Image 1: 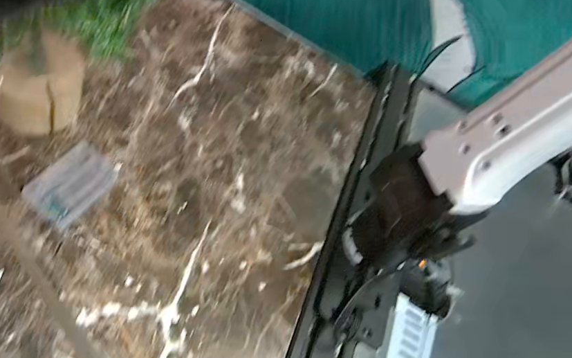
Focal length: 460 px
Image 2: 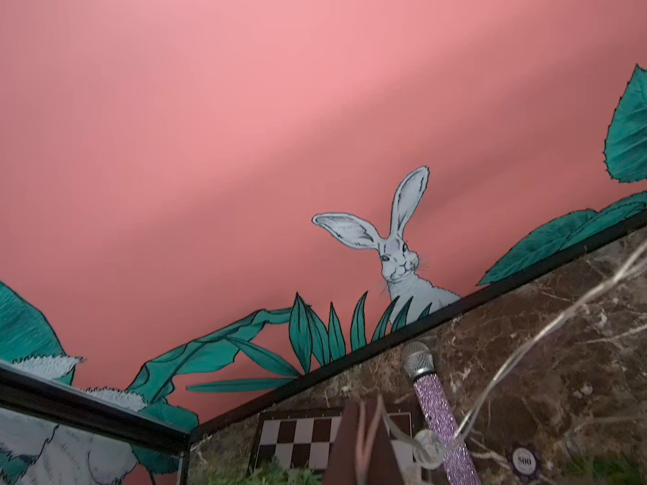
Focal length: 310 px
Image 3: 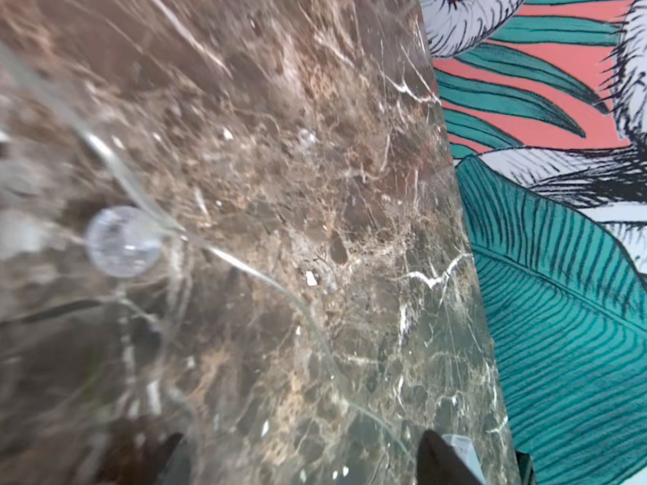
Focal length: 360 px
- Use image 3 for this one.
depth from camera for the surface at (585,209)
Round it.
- Approx. 43 centimetres.
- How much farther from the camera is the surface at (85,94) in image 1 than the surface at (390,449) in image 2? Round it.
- 42 centimetres.
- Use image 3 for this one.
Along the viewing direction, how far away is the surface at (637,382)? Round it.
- Approx. 40 centimetres.
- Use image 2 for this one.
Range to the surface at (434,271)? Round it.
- Approx. 52 centimetres.
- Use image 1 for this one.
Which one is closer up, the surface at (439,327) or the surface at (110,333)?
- The surface at (110,333).
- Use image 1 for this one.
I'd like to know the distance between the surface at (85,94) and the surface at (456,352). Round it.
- Approx. 47 centimetres.
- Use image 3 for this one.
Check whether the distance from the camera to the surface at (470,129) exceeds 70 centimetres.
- No.
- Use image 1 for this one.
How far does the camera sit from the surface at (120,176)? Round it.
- Approx. 46 centimetres.
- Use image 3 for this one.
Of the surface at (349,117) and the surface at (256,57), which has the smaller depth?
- The surface at (256,57).
